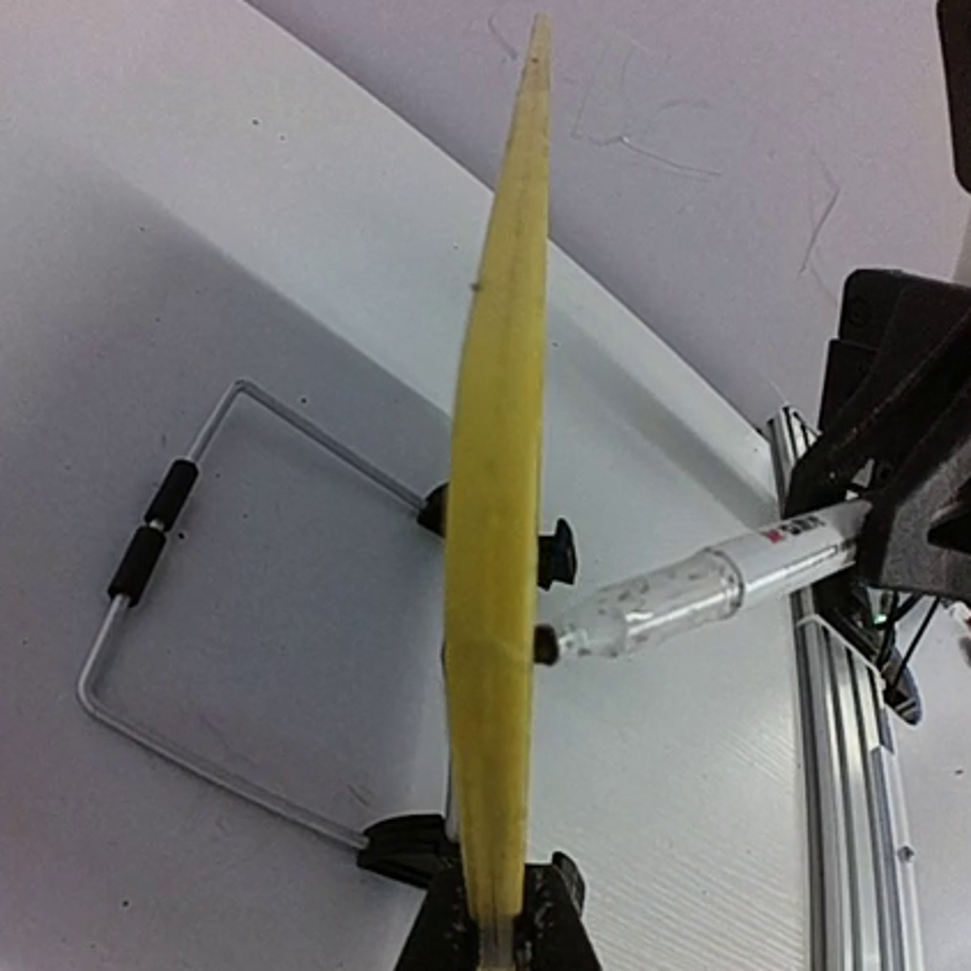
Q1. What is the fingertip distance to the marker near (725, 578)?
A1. 1.9 inches

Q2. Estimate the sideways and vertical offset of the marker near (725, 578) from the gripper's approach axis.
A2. 1.1 inches to the right; 1.4 inches up

